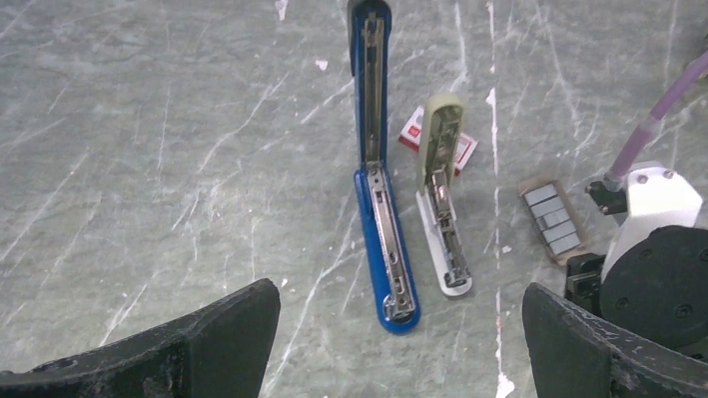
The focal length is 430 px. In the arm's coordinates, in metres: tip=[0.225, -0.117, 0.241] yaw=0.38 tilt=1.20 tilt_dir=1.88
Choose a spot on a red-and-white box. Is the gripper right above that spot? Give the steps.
Red-and-white box: at (409, 134)
Where the gripper would land: (357, 341)
Gap right in the picture: about 0.038 m
Gap up in the picture: about 0.192 m
Picture right, in the arm's axes = (cos(yaw), sin(yaw)) = (cos(0.38), sin(0.38)) = (0.929, 0.371)
Picture up, in the arm's axes = (-sin(yaw), cos(yaw)) = (-0.371, 0.929)
Move = gap right * picture right + gap up * picture up = 0.038 * (0.929, 0.371) + 0.192 * (-0.371, 0.929) = (-0.036, 0.192) m
Target = tip + move = (0.225, -0.117) + (-0.036, 0.192) = (0.189, 0.075) m
Length of the move = sqrt((-0.036)^2 + 0.192^2) = 0.195 m
Lined up (within 0.02 m)? 0.195 >= 0.02, so no
